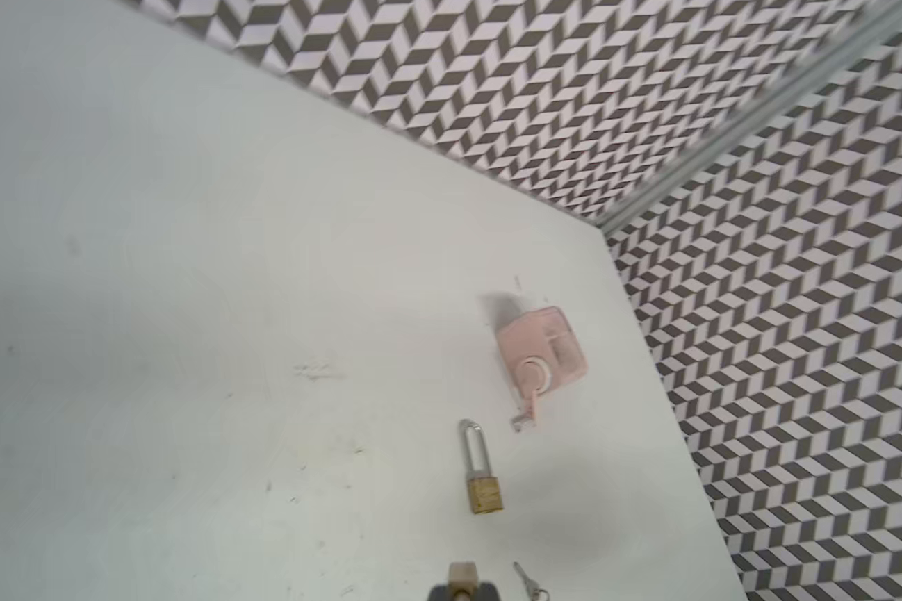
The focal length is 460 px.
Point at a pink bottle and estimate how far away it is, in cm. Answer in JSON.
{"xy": [538, 342], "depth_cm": 46.2}
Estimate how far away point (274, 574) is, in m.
0.27
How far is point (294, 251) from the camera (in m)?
0.38
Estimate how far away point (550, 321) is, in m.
0.48
